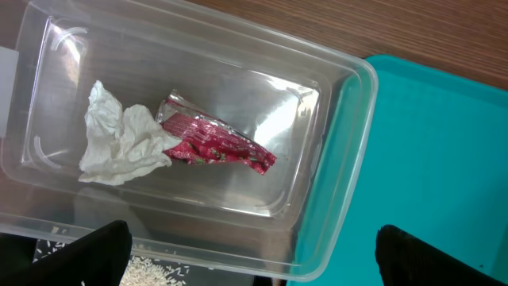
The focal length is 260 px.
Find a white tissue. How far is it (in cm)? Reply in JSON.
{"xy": [129, 140], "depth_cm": 23.8}
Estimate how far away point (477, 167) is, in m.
0.334
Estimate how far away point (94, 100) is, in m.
0.255
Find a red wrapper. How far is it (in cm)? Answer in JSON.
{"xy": [214, 144], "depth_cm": 25.9}
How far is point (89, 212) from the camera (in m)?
0.285
